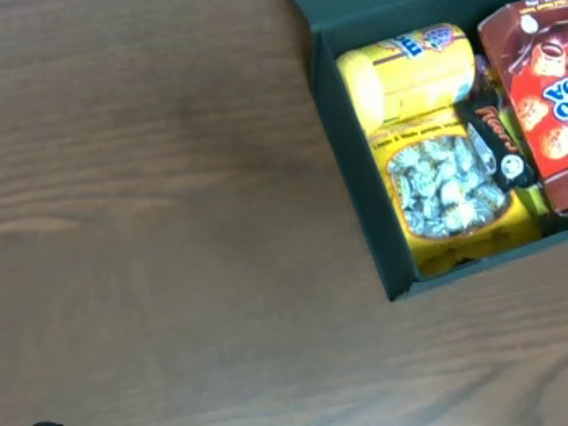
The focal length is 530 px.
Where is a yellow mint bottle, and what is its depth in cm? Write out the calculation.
Position in the image: (407, 72)
Endpoints: (350, 96), (471, 51)
Span in pixels = sqrt((471 - 350)^2 + (96 - 51)^2) = 129 px
Physical span: about 9.0 cm
Depth = focal length * physical span / span in pixels = 530 * 9.0 / 129 = 37.0 cm
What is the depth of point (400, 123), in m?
0.38
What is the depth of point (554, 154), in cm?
34.3
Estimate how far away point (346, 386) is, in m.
0.38
